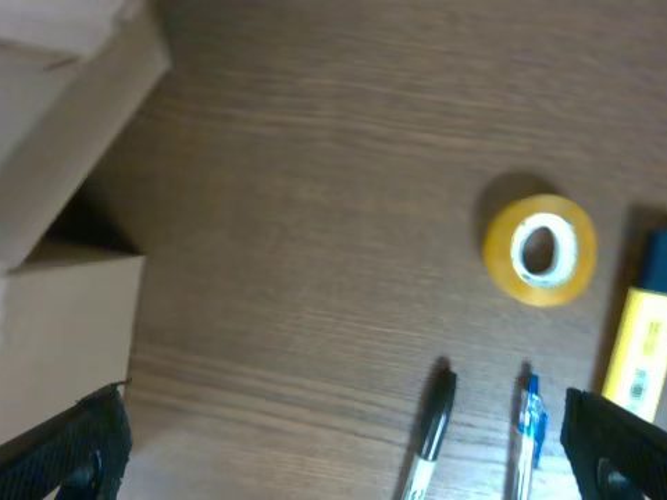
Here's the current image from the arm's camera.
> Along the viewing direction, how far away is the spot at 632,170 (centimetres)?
23.8 centimetres
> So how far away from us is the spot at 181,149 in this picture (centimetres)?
26.4 centimetres
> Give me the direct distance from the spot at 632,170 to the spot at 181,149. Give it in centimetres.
25.3 centimetres
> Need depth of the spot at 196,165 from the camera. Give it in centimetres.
26.4 centimetres
